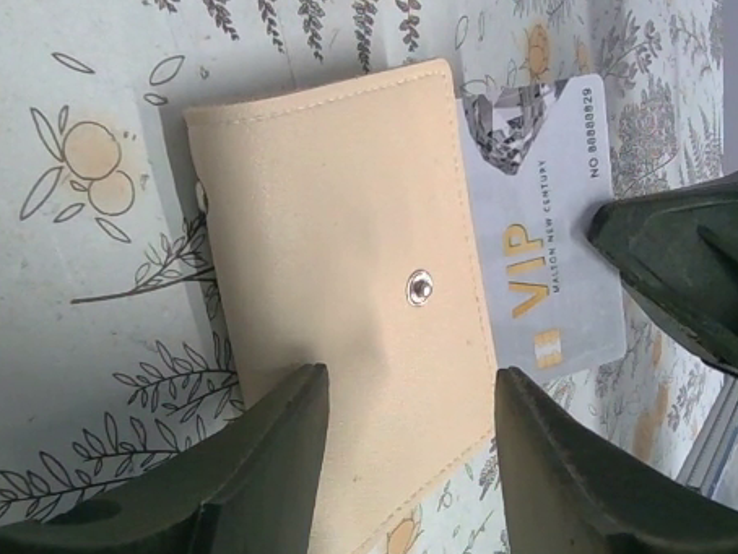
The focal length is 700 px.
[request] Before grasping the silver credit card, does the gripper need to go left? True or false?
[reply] false
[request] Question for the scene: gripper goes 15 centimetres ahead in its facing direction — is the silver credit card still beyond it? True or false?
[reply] false
